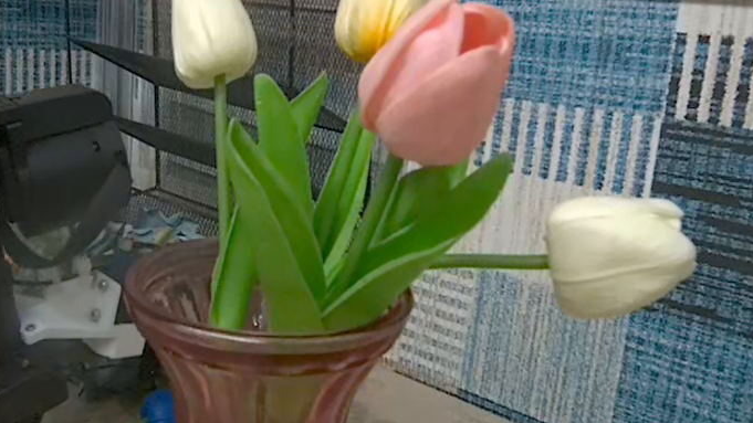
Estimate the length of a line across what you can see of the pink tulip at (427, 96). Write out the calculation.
Physical size ≈ 4.0 cm
Endpoints: (406, 159), (461, 2)
Apparent size = sqrt((461 - 406)^2 + (159 - 2)^2) = 166 px
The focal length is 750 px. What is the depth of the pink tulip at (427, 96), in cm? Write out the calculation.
Depth = focal length * physical size / apparent size = 750 * 4.0 / 166 = 18.1 cm
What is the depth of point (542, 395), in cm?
65.0
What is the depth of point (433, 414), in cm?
62.9
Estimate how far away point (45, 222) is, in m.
0.391
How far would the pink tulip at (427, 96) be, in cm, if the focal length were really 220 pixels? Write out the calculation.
Depth = focal length * physical size / apparent size = 220 * 4.0 / 166 = 5.3 cm
